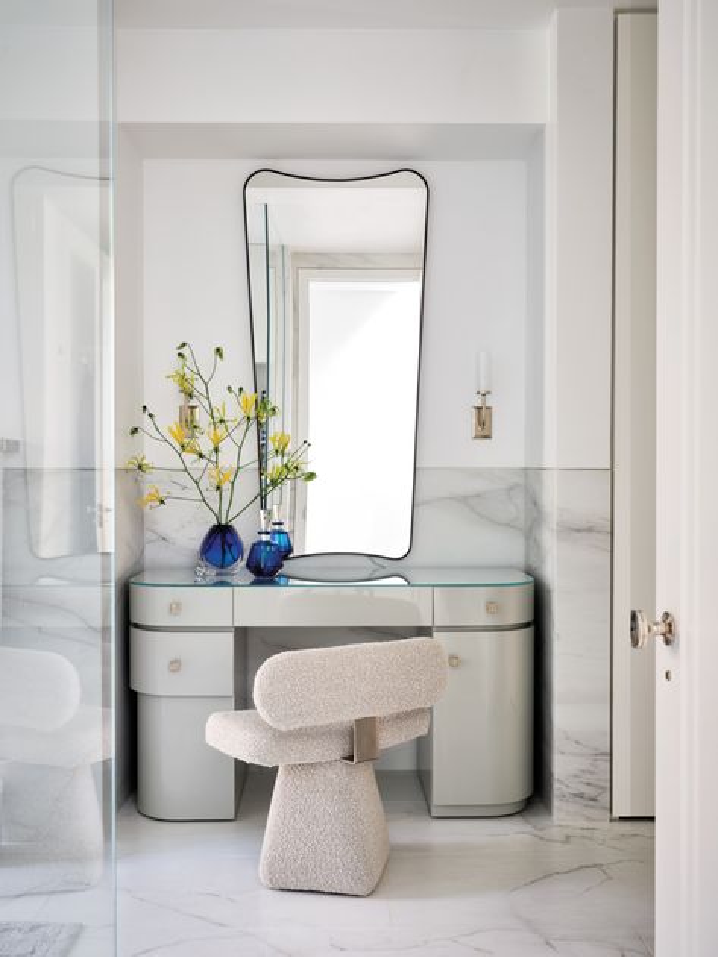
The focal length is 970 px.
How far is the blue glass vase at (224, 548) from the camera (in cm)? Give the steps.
Edge pixels: (220, 523), (220, 574)
Physical span ≈ 17.4 cm
Span in pixels = 574 - 523 = 51 px
Distance = focal length · physical span / span in pixels = 970 · 17.4 / 51 = 330.9 cm
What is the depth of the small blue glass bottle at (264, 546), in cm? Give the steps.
Edge pixels: (266, 510), (249, 572)
Physical span ≈ 21.4 cm
Span in pixels = √((266 - 249)² + (572 - 510)²) = 64 px
Distance = focal length · physical span / span in pixels = 970 · 21.4 / 64 = 324.3 cm
